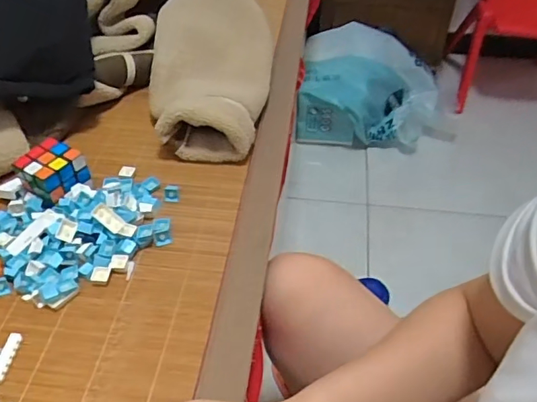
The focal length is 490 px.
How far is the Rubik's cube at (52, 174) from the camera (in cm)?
60.5
